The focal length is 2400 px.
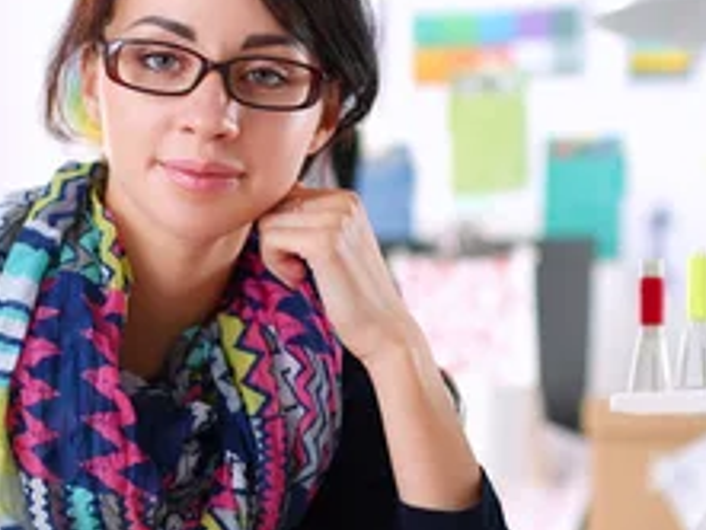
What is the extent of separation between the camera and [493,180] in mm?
4611

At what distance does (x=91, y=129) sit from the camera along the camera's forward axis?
1.91 m

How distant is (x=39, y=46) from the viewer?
484 cm

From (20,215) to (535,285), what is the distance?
2767 mm

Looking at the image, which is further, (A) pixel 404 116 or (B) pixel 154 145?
(A) pixel 404 116

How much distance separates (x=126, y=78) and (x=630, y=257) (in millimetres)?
2881

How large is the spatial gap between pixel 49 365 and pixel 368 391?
319 millimetres

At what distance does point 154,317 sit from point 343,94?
233 mm

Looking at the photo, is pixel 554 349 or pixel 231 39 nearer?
pixel 231 39

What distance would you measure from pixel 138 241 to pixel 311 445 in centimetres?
20

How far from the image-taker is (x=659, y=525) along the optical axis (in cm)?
410

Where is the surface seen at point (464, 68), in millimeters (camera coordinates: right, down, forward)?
(216, -378, 4644)

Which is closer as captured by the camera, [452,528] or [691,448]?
[452,528]

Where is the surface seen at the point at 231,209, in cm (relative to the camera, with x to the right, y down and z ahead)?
(-9, -4, 172)

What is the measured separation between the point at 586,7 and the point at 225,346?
9.36 feet

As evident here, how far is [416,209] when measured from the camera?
4649 mm

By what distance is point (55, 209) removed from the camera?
1.82m

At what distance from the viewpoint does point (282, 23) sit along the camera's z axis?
1.72m

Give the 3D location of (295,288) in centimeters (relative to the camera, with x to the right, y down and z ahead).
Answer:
(-4, 2, 187)

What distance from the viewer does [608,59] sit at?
4.54m

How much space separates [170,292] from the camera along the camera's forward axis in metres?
1.85
